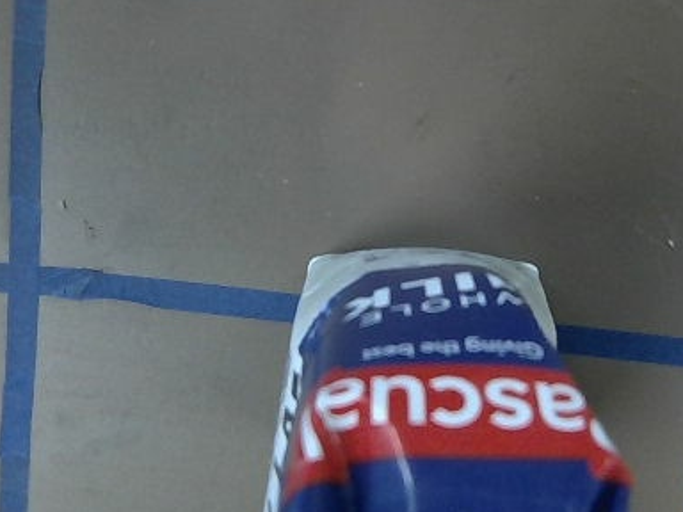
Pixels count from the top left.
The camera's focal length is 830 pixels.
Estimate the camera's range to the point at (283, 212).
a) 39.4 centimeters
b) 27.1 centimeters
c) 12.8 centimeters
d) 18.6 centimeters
b
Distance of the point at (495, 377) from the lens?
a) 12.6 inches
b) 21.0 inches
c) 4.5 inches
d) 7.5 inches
c
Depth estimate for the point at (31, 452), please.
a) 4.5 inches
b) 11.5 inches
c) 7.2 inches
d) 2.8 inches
b
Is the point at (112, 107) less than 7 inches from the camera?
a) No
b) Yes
a
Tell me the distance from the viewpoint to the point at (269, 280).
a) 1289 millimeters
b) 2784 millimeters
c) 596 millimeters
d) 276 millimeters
d
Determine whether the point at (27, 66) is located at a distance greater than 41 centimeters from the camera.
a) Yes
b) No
b
